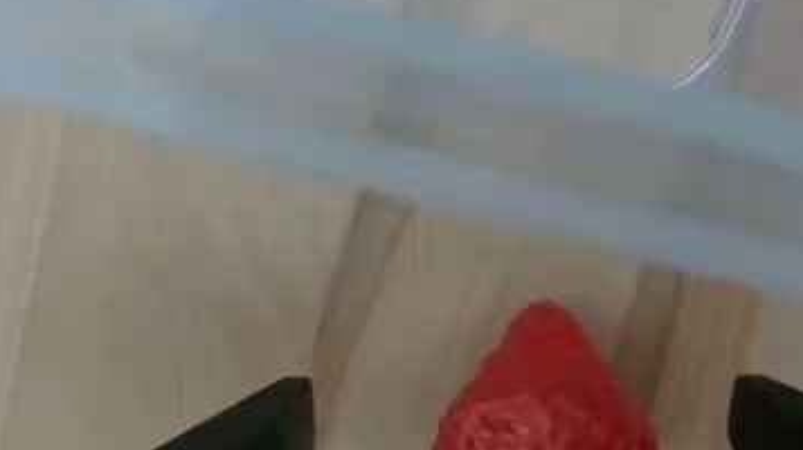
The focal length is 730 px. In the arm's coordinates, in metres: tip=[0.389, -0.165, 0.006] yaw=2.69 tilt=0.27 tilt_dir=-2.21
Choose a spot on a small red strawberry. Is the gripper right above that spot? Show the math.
Small red strawberry: at (543, 442)
Spot straight below the gripper: (529, 415)
Offset right in the picture: about 0.000 m
Offset up in the picture: about 0.000 m
Picture right, in the arm's axes = (cos(yaw), sin(yaw)) = (cos(2.69), sin(2.69)) = (-0.900, 0.436)
Picture up, in the arm's axes = (-sin(yaw), cos(yaw)) = (-0.436, -0.900)
Move = offset right * picture right + offset up * picture up = 0.000 * (-0.900, 0.436) + 0.000 * (-0.436, -0.900) = (0.000, 0.000) m
Goal = tip + move = (0.389, -0.165) + (0.000, 0.000) = (0.389, -0.165) m
Distance to move = sqrt(0.000^2 + 0.000^2) = 0.000 m
Lined up (within 0.02 m)? 0.000 < 0.02, so yes
